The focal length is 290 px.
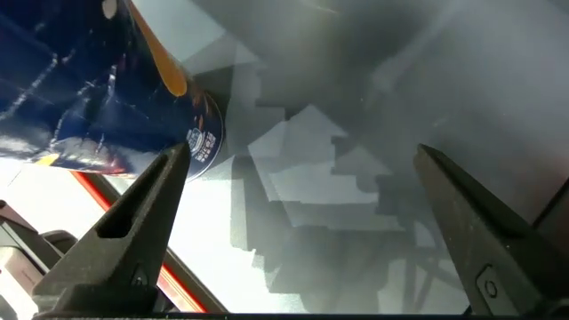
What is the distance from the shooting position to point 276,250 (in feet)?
0.602

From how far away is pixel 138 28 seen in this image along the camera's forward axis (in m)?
0.086

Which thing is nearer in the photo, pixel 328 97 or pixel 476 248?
pixel 476 248

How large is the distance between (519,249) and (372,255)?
0.118 meters

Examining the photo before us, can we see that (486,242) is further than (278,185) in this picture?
No

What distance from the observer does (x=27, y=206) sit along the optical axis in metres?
0.187

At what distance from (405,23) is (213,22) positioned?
13.7 centimetres

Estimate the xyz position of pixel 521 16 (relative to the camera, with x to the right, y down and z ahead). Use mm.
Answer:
(157, -92, 192)

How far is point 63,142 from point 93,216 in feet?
0.408

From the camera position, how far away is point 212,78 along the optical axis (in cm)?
20.9

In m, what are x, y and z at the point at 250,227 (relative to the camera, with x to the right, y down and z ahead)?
(-0.020, 0.045, 0.187)

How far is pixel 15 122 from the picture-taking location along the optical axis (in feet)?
0.217

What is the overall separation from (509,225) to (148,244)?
98mm

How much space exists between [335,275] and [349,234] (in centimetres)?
2.6

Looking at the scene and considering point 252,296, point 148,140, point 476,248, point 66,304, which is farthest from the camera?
point 252,296

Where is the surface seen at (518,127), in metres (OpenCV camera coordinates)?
(0.148, -0.018, 0.183)

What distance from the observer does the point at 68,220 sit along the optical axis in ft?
0.603

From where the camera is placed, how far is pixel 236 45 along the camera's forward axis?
21.4 cm

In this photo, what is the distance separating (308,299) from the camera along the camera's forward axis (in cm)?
17.8

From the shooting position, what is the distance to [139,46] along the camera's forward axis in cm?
8.6

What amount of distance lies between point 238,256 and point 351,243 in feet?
0.234

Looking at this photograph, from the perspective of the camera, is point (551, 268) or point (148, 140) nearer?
point (551, 268)

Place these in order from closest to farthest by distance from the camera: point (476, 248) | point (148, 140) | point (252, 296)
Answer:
1. point (476, 248)
2. point (148, 140)
3. point (252, 296)
